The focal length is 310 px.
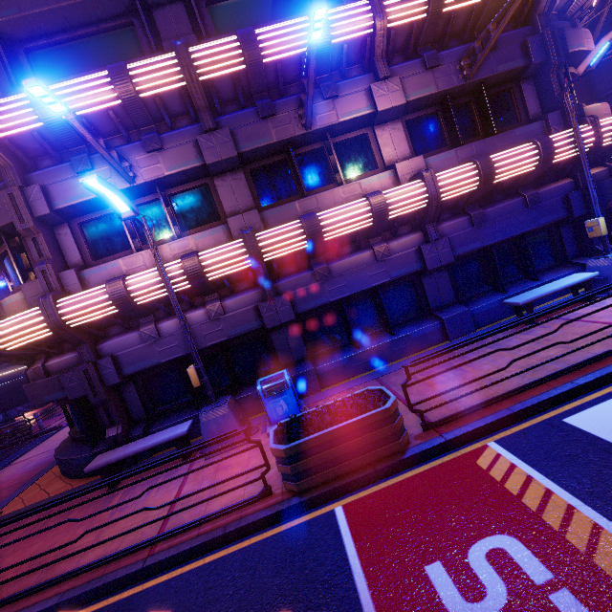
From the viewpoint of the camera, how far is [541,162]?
844 centimetres

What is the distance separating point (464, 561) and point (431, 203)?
7.54 meters

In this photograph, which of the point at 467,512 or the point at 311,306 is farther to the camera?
the point at 311,306

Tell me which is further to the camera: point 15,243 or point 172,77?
point 15,243

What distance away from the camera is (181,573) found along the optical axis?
4.42 meters

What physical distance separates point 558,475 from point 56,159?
1202cm

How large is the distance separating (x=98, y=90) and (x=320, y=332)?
8.27 m

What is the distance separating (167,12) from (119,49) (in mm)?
1684

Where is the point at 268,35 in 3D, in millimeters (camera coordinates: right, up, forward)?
(-923, 6604, 7480)

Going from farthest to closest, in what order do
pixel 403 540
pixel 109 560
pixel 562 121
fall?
1. pixel 562 121
2. pixel 109 560
3. pixel 403 540

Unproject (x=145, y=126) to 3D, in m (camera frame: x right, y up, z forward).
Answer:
(-4.25, 4.76, 8.12)

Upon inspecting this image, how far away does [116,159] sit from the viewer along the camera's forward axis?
24.3ft

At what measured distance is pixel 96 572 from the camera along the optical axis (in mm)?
4750

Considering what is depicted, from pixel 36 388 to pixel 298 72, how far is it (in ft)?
37.1

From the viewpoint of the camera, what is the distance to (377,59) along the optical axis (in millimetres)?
8359

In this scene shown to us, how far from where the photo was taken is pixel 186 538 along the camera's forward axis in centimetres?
479

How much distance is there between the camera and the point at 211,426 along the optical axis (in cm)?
723

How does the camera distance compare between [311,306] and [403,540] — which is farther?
[311,306]

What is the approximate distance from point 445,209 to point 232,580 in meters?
9.76

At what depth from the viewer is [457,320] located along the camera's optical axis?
9172 mm

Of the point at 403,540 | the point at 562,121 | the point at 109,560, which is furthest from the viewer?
the point at 562,121

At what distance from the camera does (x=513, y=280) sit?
10023 mm

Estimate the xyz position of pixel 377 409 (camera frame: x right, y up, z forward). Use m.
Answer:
(1.15, -1.67, 4.93)
